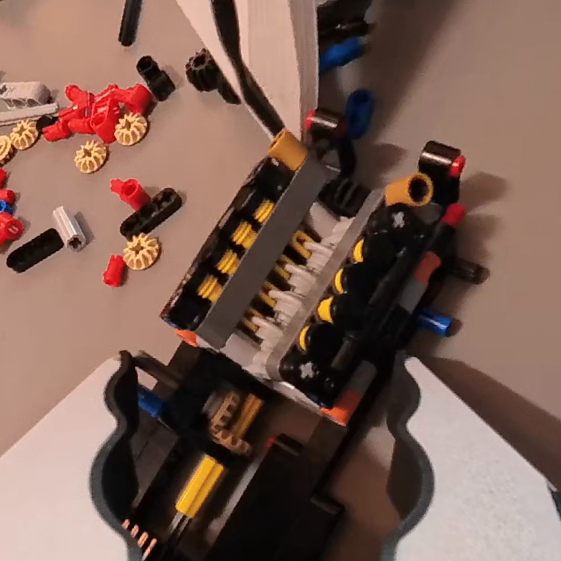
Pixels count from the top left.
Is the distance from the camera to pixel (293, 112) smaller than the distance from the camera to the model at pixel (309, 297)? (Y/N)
N
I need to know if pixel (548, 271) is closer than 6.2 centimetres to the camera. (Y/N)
N
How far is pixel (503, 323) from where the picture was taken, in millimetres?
150
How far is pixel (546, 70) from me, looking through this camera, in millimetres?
183
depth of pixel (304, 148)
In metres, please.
0.157
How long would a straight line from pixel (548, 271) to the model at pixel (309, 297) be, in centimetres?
6.2
